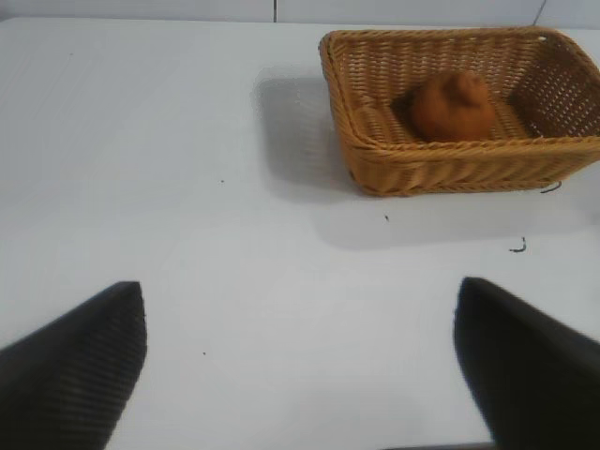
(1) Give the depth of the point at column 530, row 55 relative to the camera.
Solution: 547 mm
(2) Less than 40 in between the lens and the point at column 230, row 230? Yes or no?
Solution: yes
